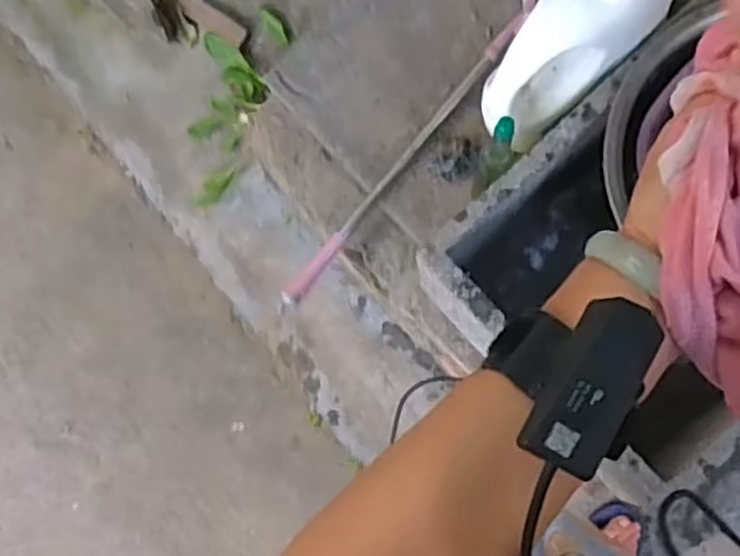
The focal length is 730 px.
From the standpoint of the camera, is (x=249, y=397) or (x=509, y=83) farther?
(x=249, y=397)

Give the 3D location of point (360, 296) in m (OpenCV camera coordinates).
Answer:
(-0.018, 0.040, 1.441)

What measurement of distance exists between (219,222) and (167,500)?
57.3 centimetres

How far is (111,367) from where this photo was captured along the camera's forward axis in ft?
4.90

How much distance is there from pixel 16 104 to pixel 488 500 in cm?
160.0

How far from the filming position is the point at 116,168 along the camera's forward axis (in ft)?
5.16

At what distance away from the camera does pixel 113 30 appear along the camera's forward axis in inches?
61.70

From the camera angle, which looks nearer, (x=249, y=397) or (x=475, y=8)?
(x=475, y=8)

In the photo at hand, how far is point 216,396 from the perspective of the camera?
147.0cm

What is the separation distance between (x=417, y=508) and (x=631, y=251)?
0.16m

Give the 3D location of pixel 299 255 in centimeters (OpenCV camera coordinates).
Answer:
(-13.9, -3.9, 147.1)

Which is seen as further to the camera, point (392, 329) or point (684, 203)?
point (392, 329)

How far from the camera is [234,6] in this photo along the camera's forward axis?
1519 millimetres

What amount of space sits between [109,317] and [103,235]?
170mm

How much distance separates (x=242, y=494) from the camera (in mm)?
1432

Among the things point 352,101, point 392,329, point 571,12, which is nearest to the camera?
point 571,12

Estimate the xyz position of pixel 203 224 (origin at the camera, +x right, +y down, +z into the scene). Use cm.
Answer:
(-33.8, -10.3, 153.2)

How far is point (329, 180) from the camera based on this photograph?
3.914 feet

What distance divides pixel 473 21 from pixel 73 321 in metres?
0.97

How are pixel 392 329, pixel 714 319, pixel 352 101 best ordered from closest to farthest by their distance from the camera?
pixel 714 319
pixel 352 101
pixel 392 329

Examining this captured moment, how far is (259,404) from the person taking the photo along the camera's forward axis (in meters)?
1.46

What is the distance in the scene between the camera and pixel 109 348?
4.915ft

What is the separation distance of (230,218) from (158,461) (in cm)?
51.5
